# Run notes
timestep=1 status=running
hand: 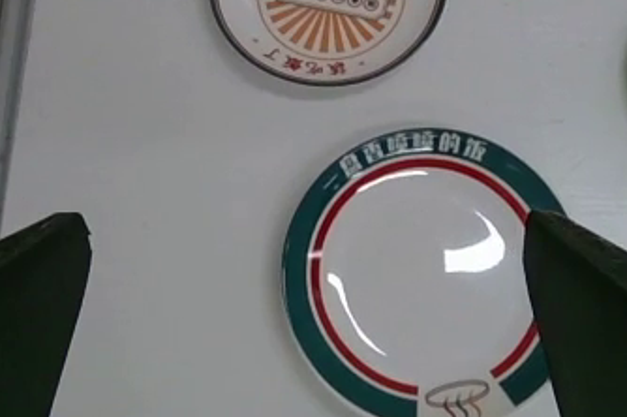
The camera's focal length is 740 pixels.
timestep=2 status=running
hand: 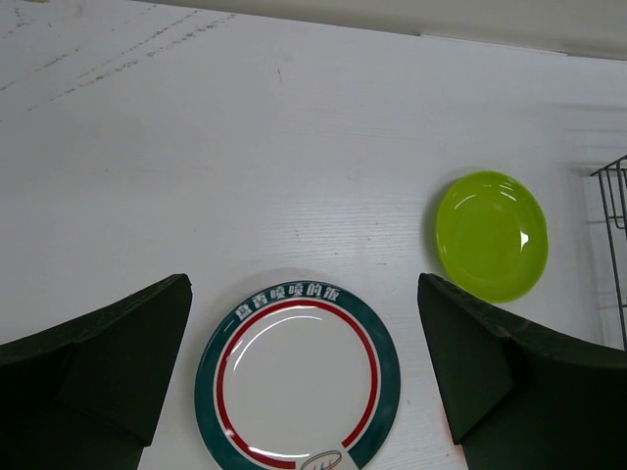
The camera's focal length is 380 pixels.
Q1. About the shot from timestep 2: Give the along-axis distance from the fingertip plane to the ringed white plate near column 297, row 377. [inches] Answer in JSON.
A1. {"estimate_in": 1.9}

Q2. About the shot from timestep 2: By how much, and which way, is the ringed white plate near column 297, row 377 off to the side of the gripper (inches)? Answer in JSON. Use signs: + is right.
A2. {"right_in": -0.5}

